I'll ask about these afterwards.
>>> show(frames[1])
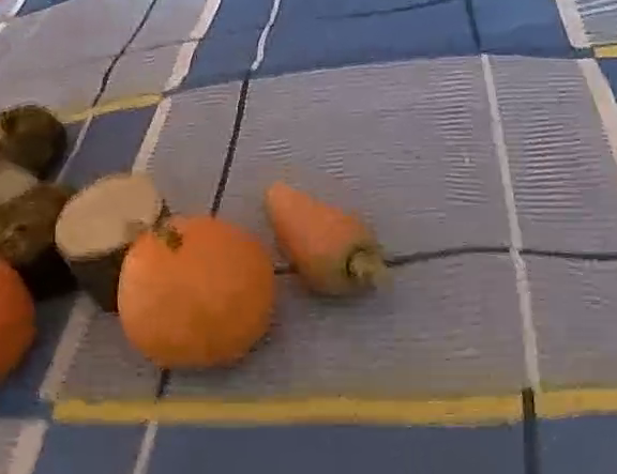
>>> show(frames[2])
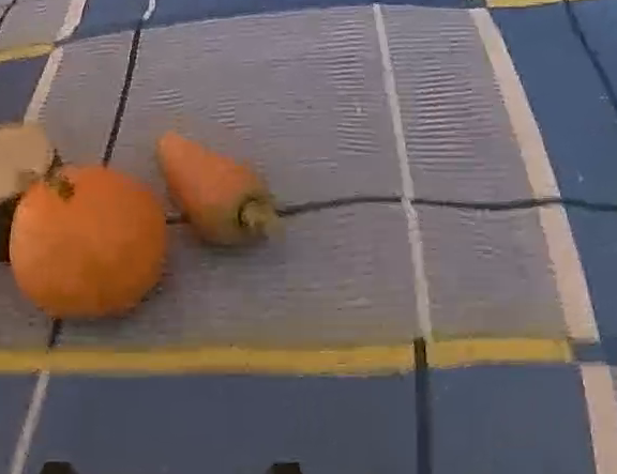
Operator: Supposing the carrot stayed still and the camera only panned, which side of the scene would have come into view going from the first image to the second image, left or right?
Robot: Right.
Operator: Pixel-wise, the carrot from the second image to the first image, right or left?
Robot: Right.
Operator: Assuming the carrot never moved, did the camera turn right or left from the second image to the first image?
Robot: Left.
